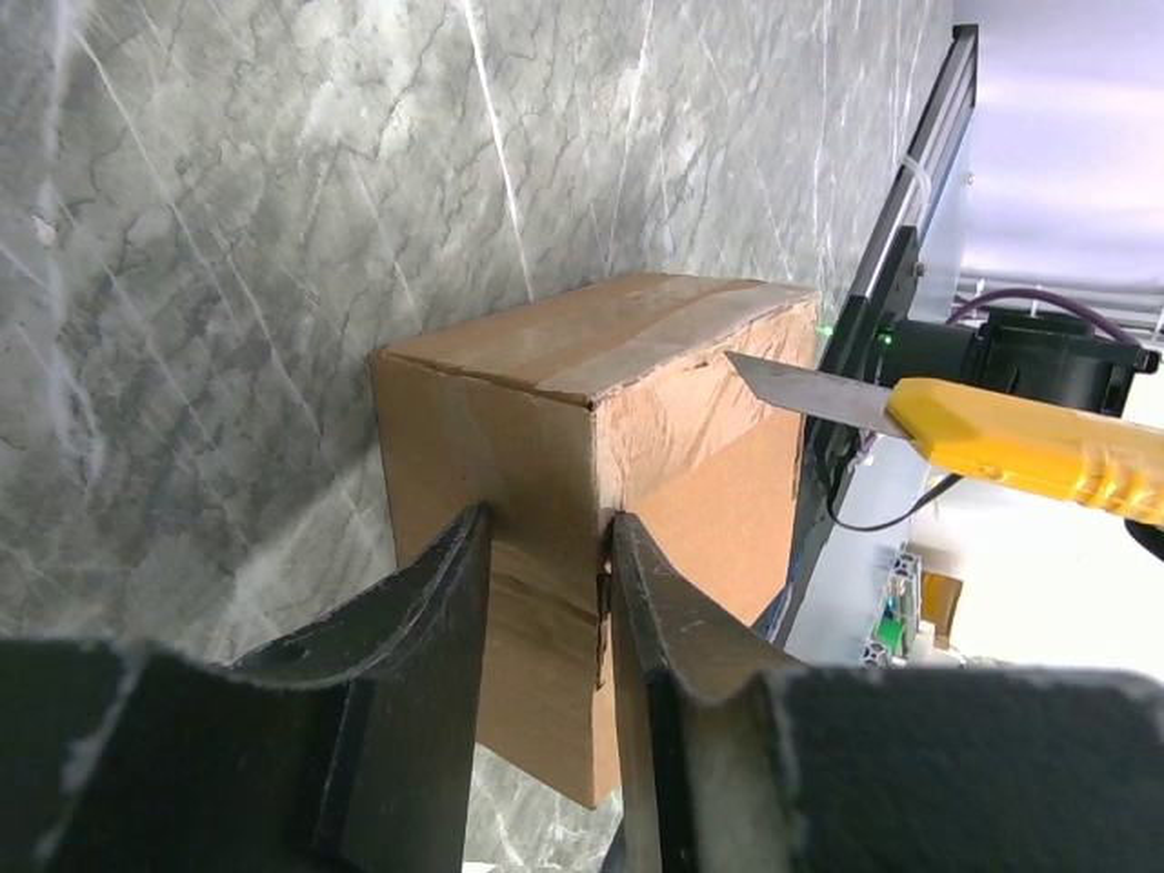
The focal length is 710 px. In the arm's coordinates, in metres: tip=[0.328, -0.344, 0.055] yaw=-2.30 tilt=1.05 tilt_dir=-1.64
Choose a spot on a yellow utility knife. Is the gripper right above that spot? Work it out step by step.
Yellow utility knife: at (1021, 444)
Where the gripper would land: (408, 477)
Gap right in the picture: about 0.018 m
Gap up in the picture: about 0.029 m
Picture right, in the arm's axes = (cos(yaw), sin(yaw)) = (cos(-2.30), sin(-2.30)) = (-0.666, -0.746)
Picture up, in the arm's axes = (-sin(yaw), cos(yaw)) = (0.746, -0.666)
Move = gap right * picture right + gap up * picture up = 0.018 * (-0.666, -0.746) + 0.029 * (0.746, -0.666) = (0.010, -0.033) m
Goal = tip + move = (0.328, -0.344) + (0.010, -0.033) = (0.338, -0.377) m
Distance to move = sqrt(0.010^2 + (-0.033)^2) = 0.034 m
Lined up (within 0.02 m)? 0.034 >= 0.02, so no
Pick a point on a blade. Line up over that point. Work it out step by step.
Blade: at (822, 395)
Where the gripper would land: (408, 477)
Gap right in the picture: about 0.013 m
Gap up in the picture: about 0.033 m
Picture right, in the arm's axes = (cos(yaw), sin(yaw)) = (cos(-2.30), sin(-2.30)) = (-0.666, -0.746)
Picture up, in the arm's axes = (-sin(yaw), cos(yaw)) = (0.746, -0.666)
Move = gap right * picture right + gap up * picture up = 0.013 * (-0.666, -0.746) + 0.033 * (0.746, -0.666) = (0.016, -0.032) m
Goal = tip + move = (0.328, -0.344) + (0.016, -0.032) = (0.344, -0.376) m
Distance to move = sqrt(0.016^2 + (-0.032)^2) = 0.036 m
Lined up before the move (within 0.02 m)? 0.036 >= 0.02, so no
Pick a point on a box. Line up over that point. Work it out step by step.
Box: at (575, 408)
Where the gripper would land: (408, 477)
Gap right in the picture: about -0.011 m, ignoring height (the point only appears right of the landing spot because of the viewpoint)
Gap up in the picture: about 0.030 m
Picture right, in the arm's axes = (cos(yaw), sin(yaw)) = (cos(-2.30), sin(-2.30)) = (-0.666, -0.746)
Picture up, in the arm's axes = (-sin(yaw), cos(yaw)) = (0.746, -0.666)
Move = gap right * picture right + gap up * picture up = -0.011 * (-0.666, -0.746) + 0.030 * (0.746, -0.666) = (0.030, -0.012) m
Goal = tip + move = (0.328, -0.344) + (0.030, -0.012) = (0.358, -0.356) m
Distance to move = sqrt(0.030^2 + (-0.012)^2) = 0.032 m
Lined up before the move (within 0.02 m)? 0.032 >= 0.02, so no
